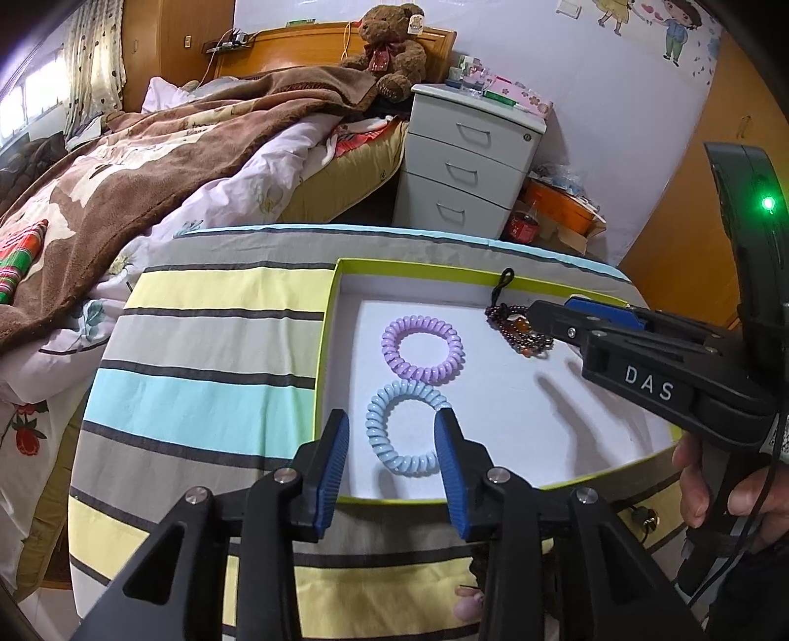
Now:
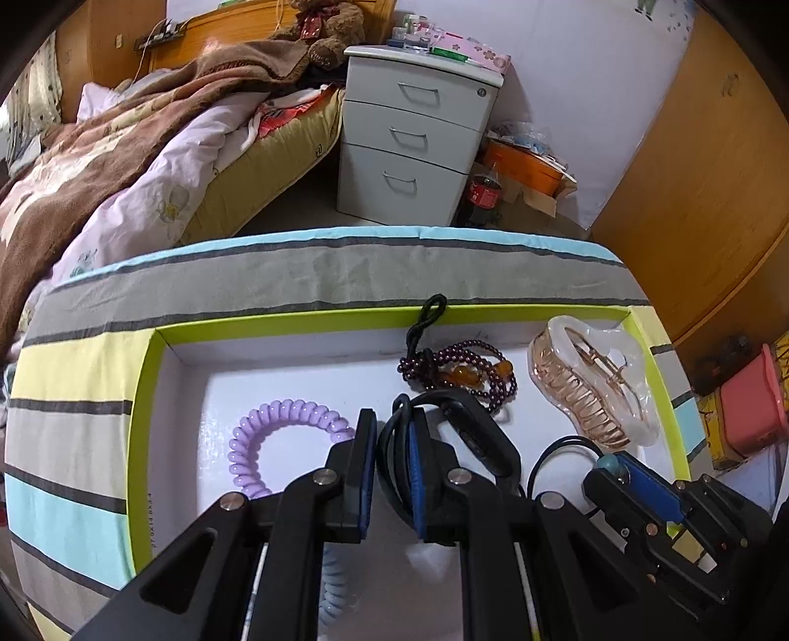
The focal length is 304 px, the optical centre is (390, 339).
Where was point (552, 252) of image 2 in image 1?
[575, 266]
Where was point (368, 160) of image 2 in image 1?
[424, 189]
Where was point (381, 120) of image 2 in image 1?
[439, 154]
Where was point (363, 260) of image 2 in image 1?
[455, 252]
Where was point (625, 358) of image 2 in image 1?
hidden
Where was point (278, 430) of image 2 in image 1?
[412, 334]
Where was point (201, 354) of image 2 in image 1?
[359, 285]
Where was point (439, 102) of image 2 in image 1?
[490, 143]
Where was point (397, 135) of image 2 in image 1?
[451, 169]
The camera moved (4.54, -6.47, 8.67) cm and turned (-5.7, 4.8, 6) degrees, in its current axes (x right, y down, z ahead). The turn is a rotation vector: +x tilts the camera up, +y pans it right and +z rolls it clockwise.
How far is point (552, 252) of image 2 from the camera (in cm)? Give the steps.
In image 1: (575, 266)
Lens distortion: too large to triangulate
Depth by eye ≈ 22.8 cm
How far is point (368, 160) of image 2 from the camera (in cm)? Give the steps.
In image 1: (424, 189)
Lens distortion: too large to triangulate
Depth by eye ≈ 78.6 cm
